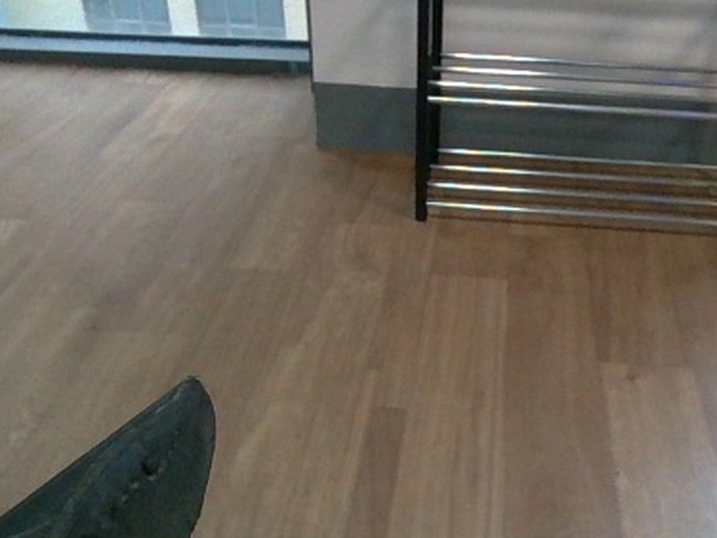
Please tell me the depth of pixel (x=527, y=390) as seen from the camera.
809 millimeters
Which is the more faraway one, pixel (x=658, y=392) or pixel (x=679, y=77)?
pixel (x=679, y=77)
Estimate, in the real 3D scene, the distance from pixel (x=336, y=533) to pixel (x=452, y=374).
228 millimeters
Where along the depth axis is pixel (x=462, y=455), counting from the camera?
743 millimeters
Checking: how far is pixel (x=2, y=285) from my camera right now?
1036 millimeters
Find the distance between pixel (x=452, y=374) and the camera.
836 millimeters
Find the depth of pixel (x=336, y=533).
684 millimeters
